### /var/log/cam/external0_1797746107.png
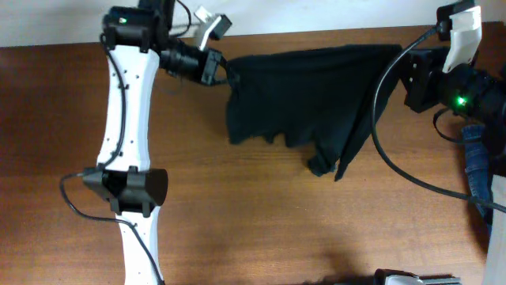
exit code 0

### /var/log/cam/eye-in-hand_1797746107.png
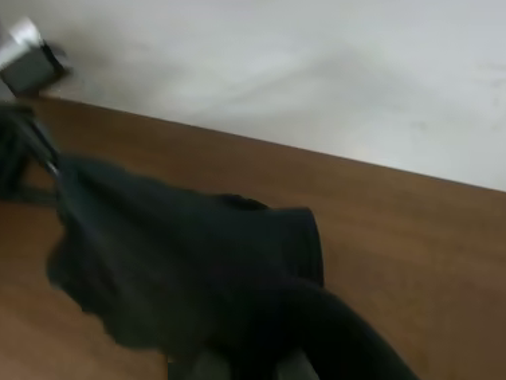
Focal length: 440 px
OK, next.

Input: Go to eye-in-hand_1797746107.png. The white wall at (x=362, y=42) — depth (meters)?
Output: 0.518 m
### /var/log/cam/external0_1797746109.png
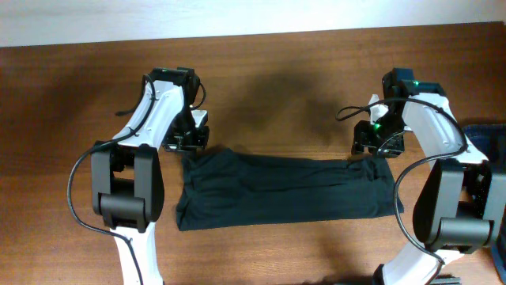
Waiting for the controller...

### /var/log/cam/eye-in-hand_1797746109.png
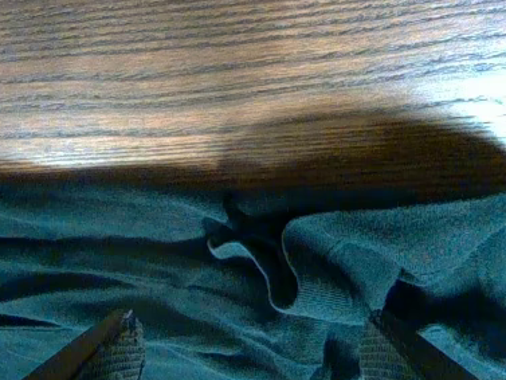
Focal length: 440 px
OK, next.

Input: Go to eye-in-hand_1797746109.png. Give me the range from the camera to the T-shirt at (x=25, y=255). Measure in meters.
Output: 0.174 m
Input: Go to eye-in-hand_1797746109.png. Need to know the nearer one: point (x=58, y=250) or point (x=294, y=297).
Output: point (x=294, y=297)
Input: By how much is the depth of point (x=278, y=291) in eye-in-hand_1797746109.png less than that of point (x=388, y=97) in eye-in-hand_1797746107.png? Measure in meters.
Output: 0.421 m
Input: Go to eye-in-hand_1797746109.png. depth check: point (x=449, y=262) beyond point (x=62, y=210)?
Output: no
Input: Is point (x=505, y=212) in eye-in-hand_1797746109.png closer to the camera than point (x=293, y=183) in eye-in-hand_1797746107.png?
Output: yes
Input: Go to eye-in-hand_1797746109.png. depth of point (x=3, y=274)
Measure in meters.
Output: 0.184 m
